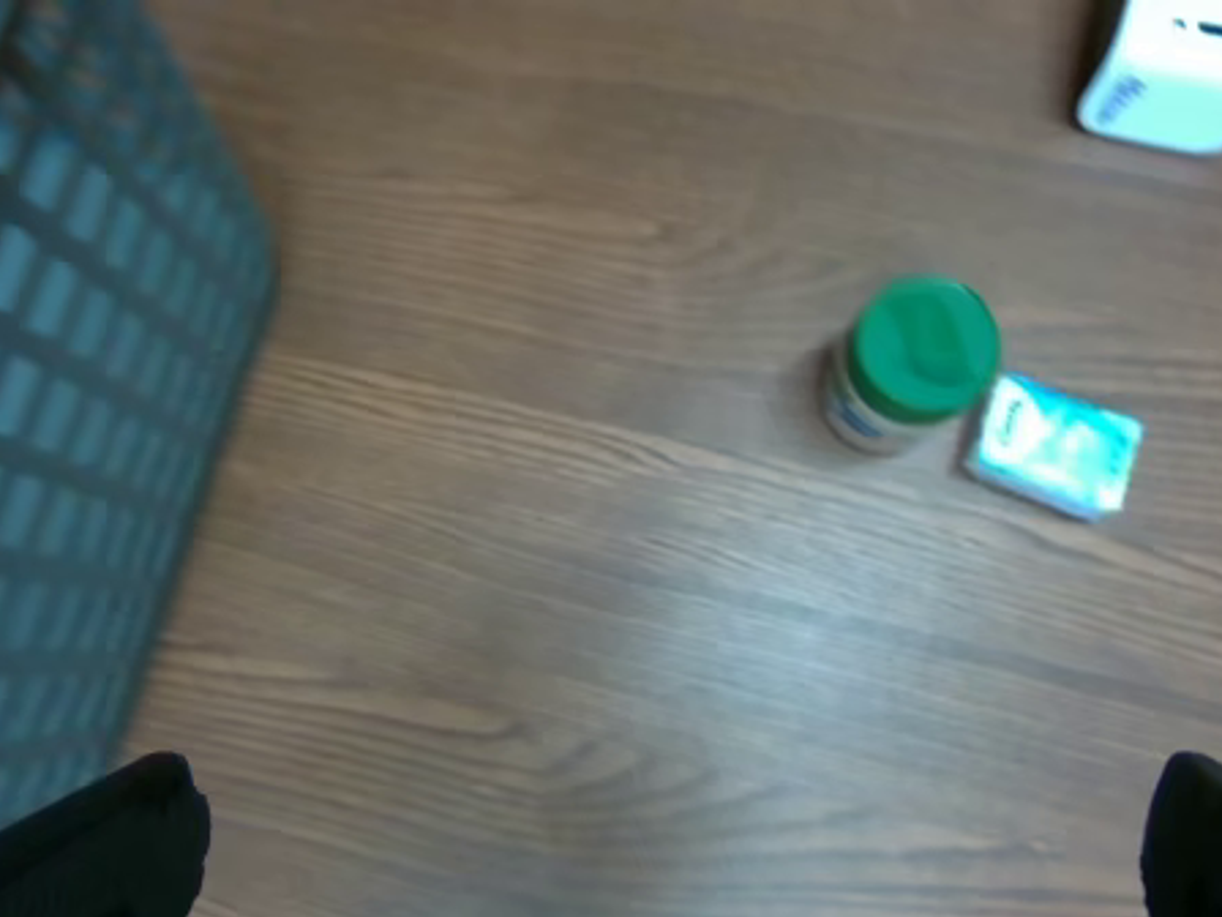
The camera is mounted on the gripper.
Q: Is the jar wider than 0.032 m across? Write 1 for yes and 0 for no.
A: 1
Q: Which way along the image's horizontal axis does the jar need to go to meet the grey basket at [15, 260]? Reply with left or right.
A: Left
